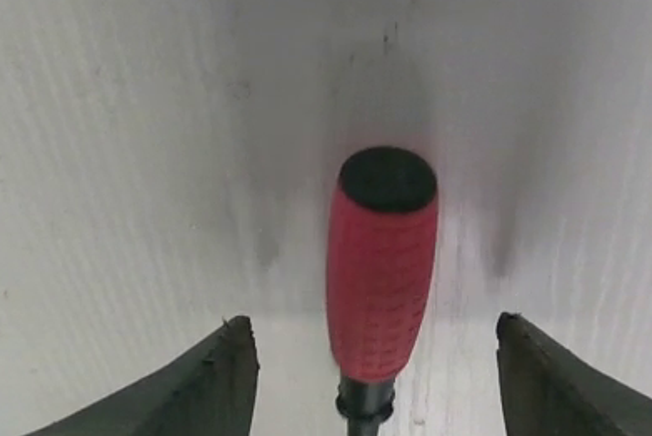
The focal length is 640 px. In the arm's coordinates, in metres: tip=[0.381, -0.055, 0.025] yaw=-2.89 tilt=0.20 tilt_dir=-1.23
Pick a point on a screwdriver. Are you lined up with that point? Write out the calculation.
Screwdriver: at (382, 278)
Where the gripper would land: (376, 315)
Error right in the image ≈ 0.001 m
Error up in the image ≈ 0.019 m
Image right, in the arm's axes = (cos(yaw), sin(yaw)) = (cos(-2.89), sin(-2.89)) = (-0.969, -0.249)
Image up, in the arm's axes = (-sin(yaw), cos(yaw)) = (0.249, -0.969)
Move = error right * image right + error up * image up = 0.001 * (-0.969, -0.249) + 0.019 * (0.249, -0.969) = (0.004, -0.019) m
Goal = tip + move = (0.381, -0.055) + (0.004, -0.019) = (0.385, -0.074) m
Length of the move = sqrt(0.004^2 + (-0.019)^2) = 0.019 m
Lined up (within 0.02 m)? 0.019 < 0.02, so yes
